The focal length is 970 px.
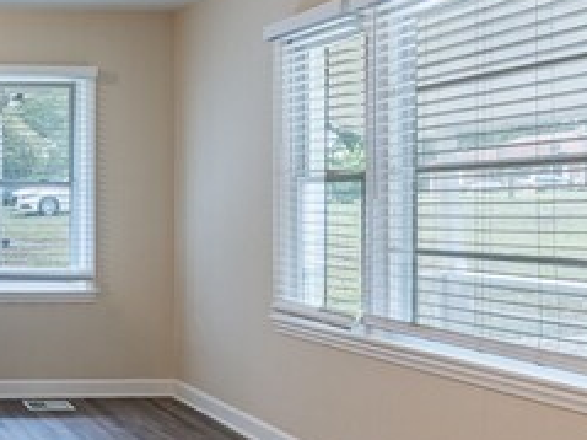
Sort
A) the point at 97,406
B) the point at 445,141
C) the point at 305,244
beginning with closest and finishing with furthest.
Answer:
the point at 445,141 < the point at 305,244 < the point at 97,406

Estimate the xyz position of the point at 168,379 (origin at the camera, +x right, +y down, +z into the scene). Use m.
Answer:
(-0.82, 1.03, 6.28)

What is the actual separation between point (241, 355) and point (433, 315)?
1.76m

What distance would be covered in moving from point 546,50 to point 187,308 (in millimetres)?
3386

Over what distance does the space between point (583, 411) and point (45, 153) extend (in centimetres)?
394

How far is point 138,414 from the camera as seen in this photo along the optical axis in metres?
5.65

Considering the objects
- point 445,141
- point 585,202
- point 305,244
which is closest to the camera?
point 585,202

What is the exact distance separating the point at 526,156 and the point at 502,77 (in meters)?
0.29

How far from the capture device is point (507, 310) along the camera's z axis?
11.3ft

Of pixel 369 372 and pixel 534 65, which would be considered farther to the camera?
pixel 369 372

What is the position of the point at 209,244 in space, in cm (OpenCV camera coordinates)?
(-50, 15, 578)

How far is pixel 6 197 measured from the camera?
234 inches

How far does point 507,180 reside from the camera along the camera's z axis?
136 inches

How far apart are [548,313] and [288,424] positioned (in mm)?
1851

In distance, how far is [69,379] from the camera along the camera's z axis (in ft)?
19.9

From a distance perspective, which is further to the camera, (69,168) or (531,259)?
(69,168)

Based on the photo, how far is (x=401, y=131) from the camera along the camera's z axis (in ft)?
13.0

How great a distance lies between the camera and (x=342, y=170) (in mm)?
4397

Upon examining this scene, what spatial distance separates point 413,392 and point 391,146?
3.17 ft

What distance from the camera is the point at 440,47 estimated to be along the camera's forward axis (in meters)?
3.72

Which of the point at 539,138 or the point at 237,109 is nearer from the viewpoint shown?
the point at 539,138

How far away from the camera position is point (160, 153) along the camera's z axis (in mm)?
6262

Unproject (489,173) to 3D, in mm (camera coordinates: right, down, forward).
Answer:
(655, -165, 3514)
